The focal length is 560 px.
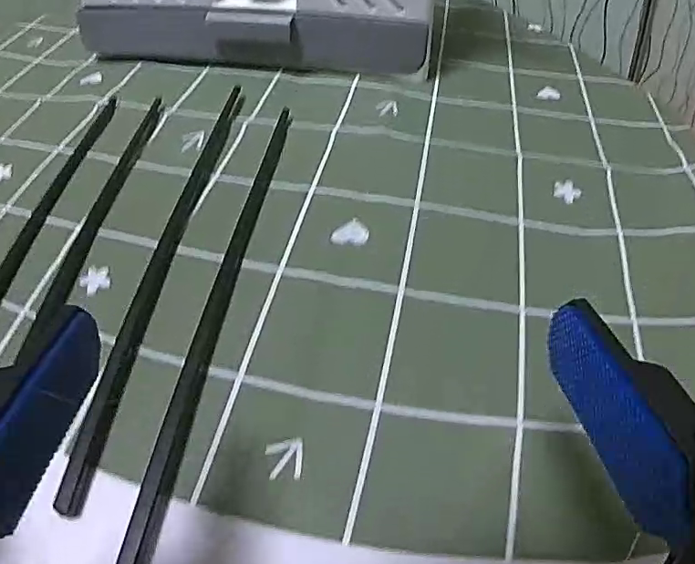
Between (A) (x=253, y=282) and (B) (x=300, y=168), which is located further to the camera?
(B) (x=300, y=168)

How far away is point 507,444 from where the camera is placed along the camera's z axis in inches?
6.92

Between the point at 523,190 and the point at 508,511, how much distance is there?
0.153m

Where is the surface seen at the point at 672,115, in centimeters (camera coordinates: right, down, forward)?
(20.7, -9.4, 30.0)

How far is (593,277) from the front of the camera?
0.221 meters

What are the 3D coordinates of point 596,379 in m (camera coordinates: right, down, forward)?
(0.047, 0.020, 0.099)

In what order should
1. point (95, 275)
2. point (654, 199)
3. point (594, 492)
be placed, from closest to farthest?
point (594, 492)
point (95, 275)
point (654, 199)

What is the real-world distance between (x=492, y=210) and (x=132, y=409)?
17.2 cm

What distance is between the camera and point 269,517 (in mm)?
162

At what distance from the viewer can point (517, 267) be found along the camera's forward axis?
0.225 meters

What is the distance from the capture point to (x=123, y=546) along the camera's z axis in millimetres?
149

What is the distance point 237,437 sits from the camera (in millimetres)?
178

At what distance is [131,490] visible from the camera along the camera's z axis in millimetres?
162

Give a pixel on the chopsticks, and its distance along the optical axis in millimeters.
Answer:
[212, 313], 206 millimeters

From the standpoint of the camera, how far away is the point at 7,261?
0.218m

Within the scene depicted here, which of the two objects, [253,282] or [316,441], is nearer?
[316,441]

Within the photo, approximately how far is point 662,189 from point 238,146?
219 mm

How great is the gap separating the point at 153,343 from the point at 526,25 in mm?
356
